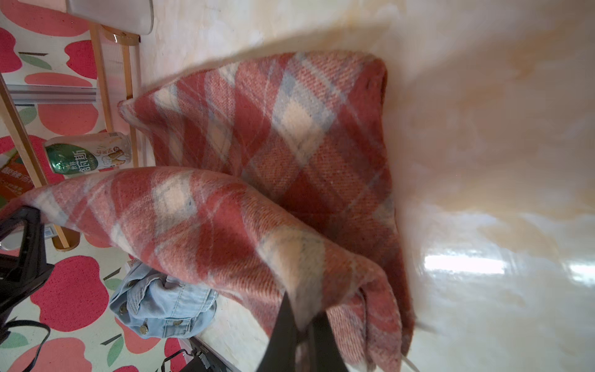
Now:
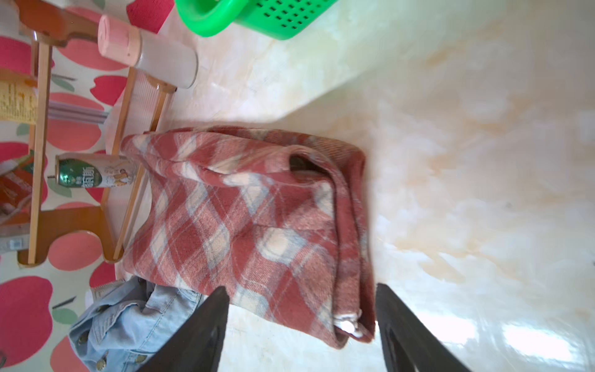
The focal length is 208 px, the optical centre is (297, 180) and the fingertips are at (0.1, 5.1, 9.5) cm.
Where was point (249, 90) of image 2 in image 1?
[211, 11]
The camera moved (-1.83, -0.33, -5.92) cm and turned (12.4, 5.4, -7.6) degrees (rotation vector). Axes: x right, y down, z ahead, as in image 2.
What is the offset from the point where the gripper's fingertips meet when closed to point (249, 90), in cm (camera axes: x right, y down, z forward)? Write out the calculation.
Match in image 1: (211, 11)
Lens distortion: small
Corrected for the turn = (211, 11) rotated by (-12.4, -5.4, 7.6) degrees = (219, 61)
Disparity in x = 219 - 249 = -30 px
Pixels from centre = 219 - 297 = -78 px
Depth = (focal length × move right - pixels from centre × move ahead) / disparity = (208 × (-1.83) - (-78) × (-5.92)) / (-30) = (-380.64 - 461.76) / (-30) = -842.4 / (-30) = 28.1 cm
Right of the camera ≈ -6.6 cm
Down from the camera ≈ -11.4 cm
From the fingertips = (right, down, depth) - fingertips = (-6.6, -11.4, 28.1) - (0.1, 5.1, 9.5) = (-6.7, -16.5, 18.6) cm
Would closing now pinch that exact spot? no
